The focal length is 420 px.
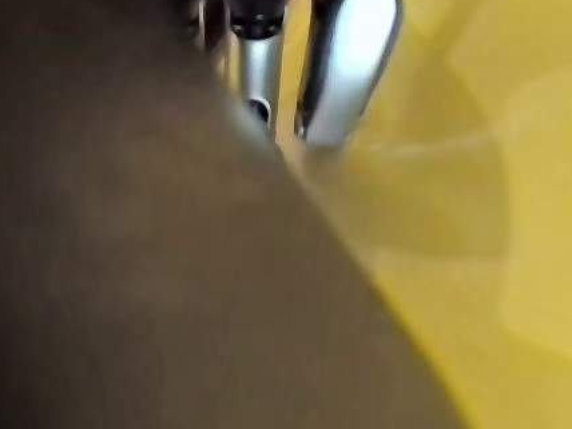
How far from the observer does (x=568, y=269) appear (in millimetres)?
104

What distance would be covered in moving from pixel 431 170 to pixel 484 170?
0.036 feet

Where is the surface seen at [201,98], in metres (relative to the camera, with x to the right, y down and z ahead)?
(-0.012, -0.017, 0.059)

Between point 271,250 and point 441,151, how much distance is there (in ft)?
0.20

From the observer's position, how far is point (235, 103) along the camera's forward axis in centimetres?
6.9

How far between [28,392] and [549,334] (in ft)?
0.36

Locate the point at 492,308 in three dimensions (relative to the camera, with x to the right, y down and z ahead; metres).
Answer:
(0.048, 0.022, 0.108)

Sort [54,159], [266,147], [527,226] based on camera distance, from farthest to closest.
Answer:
[527,226], [266,147], [54,159]

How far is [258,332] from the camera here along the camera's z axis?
5.4 cm

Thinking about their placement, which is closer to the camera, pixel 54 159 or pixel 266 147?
pixel 54 159

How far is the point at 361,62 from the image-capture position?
0.260ft

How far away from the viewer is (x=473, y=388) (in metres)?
0.11

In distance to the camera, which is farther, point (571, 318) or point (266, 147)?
point (571, 318)

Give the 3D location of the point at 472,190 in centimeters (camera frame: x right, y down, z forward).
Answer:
(4.2, -0.6, 10.3)

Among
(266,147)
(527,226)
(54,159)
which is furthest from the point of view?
(527,226)

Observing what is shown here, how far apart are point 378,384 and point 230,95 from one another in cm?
5.3

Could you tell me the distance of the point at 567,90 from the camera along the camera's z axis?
0.327ft

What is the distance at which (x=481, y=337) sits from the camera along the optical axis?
11.0cm

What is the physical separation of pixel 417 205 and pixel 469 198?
0.01 metres

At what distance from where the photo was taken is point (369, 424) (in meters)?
0.06

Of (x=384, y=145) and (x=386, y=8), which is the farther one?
(x=384, y=145)

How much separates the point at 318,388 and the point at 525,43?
0.09m

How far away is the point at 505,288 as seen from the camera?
10.3 cm
